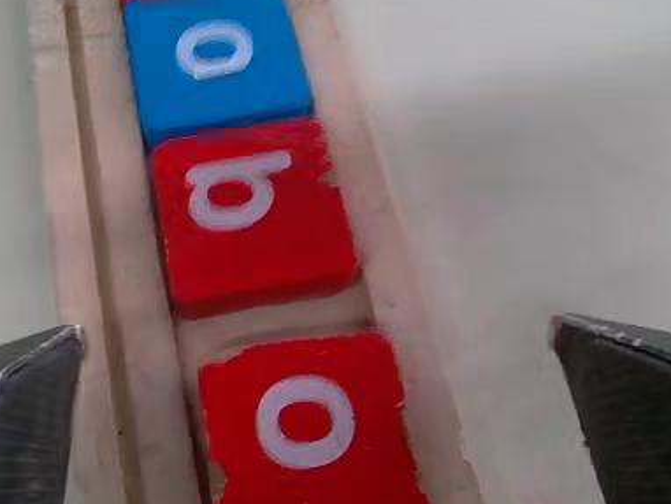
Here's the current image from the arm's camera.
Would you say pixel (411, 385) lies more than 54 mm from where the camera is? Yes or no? yes
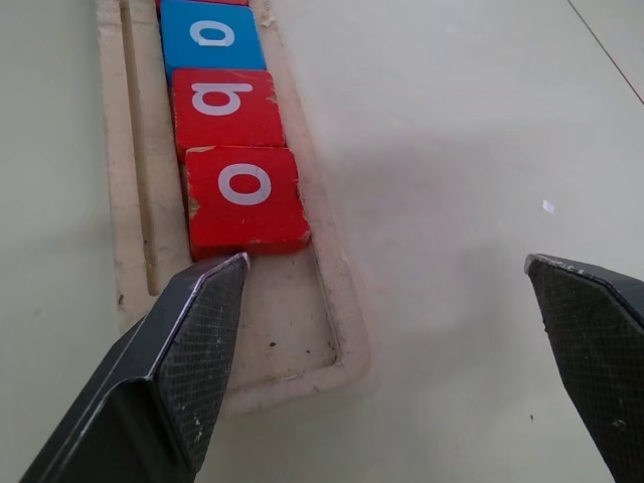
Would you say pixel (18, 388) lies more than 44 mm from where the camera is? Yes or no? yes
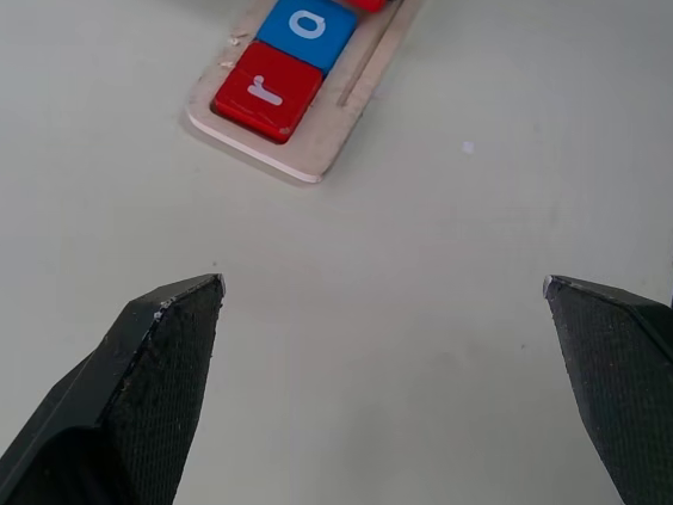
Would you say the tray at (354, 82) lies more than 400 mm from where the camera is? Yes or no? no
